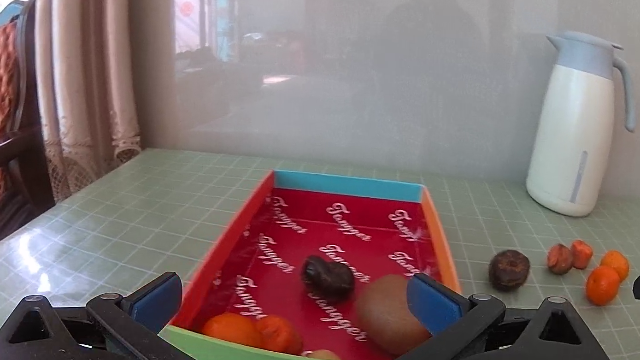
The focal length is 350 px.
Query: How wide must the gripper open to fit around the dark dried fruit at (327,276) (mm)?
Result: The real width of the dark dried fruit at (327,276) is roughly 43 millimeters.
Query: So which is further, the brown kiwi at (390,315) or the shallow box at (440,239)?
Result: Checking the brown kiwi at (390,315) against the shallow box at (440,239), the farther from the camera turns out to be the shallow box.
